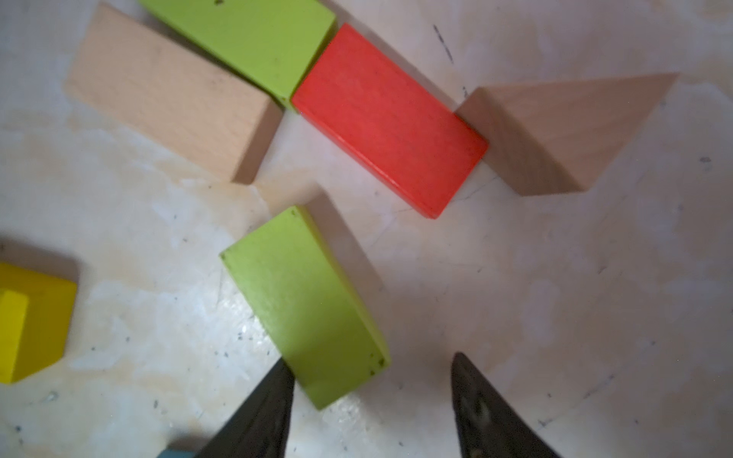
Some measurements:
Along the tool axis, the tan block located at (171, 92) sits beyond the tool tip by 0.029 meters.
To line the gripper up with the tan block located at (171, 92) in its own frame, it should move 0.064 meters left and 0.087 meters up.
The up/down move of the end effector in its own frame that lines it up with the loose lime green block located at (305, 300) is 0.028 meters up.
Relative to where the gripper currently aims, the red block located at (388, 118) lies 0.006 meters right and 0.079 meters up.
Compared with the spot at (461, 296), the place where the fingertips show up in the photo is lower.
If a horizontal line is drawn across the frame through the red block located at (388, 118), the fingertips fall below it.
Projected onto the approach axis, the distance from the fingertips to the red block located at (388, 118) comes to 0.028 meters.
